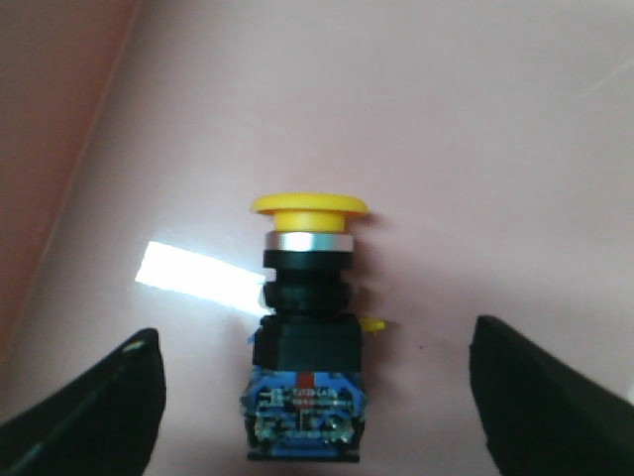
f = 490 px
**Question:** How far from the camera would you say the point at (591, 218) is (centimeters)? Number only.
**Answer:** 18.2

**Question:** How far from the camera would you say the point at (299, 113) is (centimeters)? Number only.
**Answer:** 18.6

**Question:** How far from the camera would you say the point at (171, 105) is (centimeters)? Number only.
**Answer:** 18.5

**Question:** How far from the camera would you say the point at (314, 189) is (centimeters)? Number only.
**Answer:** 18.1

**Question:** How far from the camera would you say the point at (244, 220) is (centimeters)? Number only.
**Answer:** 17.9

